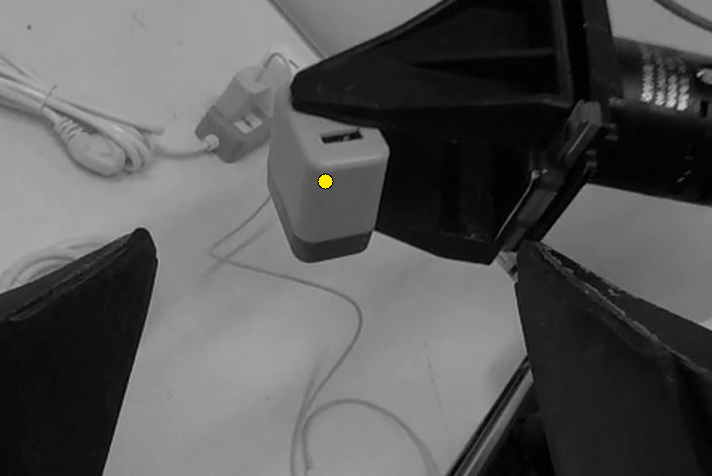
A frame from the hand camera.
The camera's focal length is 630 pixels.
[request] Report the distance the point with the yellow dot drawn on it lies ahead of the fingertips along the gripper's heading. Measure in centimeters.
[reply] About 3.1 cm.
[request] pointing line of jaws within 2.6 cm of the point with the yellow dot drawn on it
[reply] Yes.
